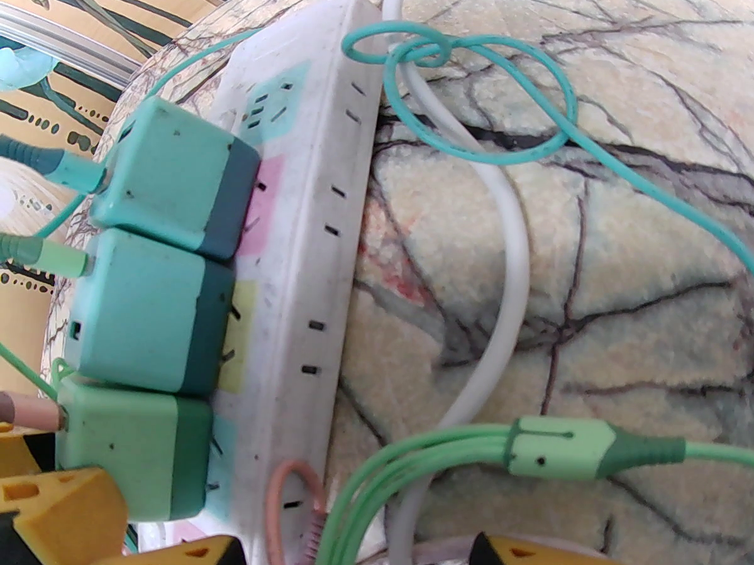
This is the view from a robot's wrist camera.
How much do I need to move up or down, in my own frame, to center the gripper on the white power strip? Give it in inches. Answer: Up 3.7 inches.
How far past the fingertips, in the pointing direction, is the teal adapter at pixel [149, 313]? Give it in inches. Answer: 1.4 inches.
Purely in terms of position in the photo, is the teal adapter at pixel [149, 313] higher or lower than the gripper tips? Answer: Higher.
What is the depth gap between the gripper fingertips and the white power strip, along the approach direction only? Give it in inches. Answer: 3.7 inches.
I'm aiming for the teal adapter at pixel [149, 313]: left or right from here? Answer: Left.
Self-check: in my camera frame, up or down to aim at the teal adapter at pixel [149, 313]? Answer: Up.
